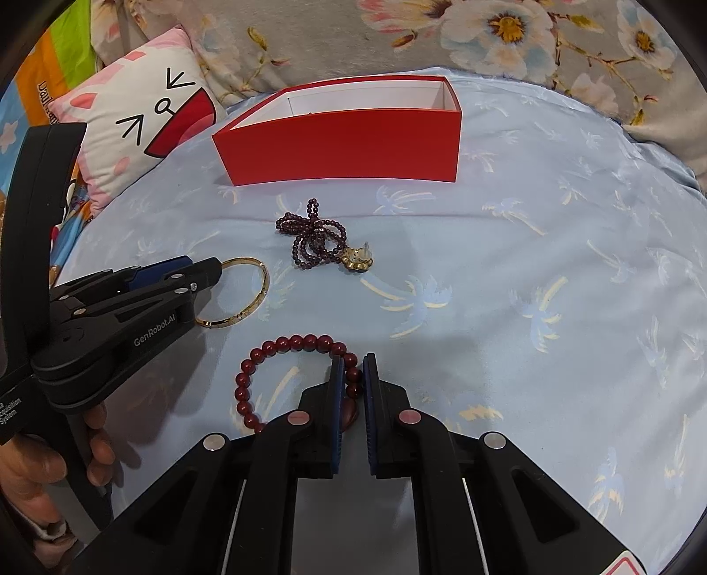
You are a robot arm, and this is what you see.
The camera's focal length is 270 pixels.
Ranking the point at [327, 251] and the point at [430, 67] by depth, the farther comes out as the point at [430, 67].
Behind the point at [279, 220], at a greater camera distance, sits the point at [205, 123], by 10 inches.
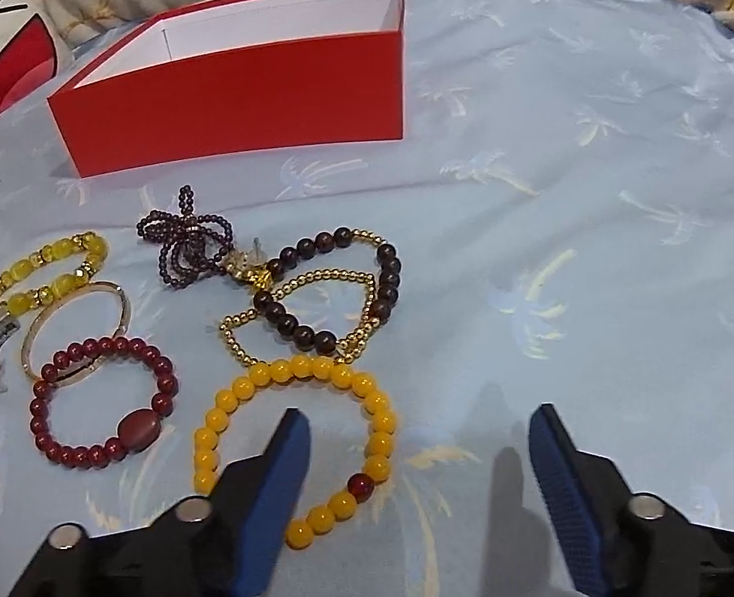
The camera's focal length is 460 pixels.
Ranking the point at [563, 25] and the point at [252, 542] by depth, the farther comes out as the point at [563, 25].
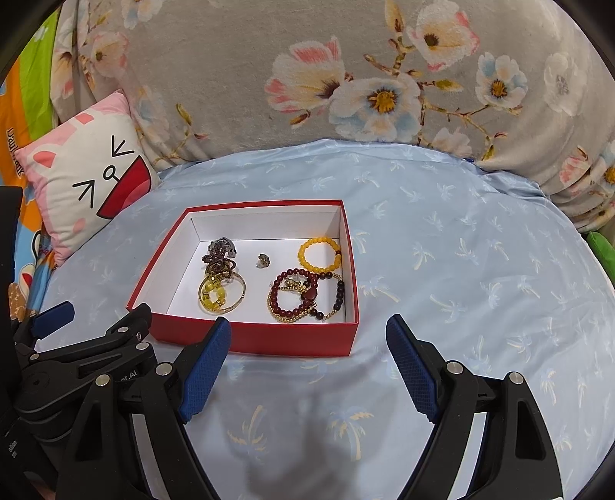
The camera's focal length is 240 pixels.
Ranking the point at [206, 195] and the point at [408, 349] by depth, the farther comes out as the point at [206, 195].
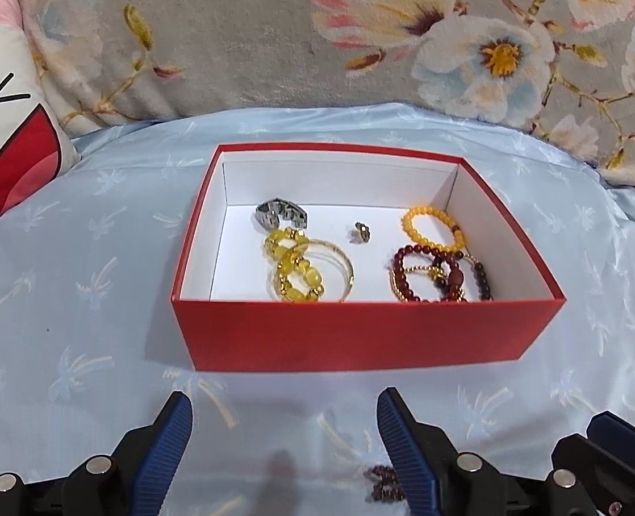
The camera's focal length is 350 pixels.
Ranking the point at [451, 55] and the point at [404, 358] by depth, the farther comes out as the point at [451, 55].
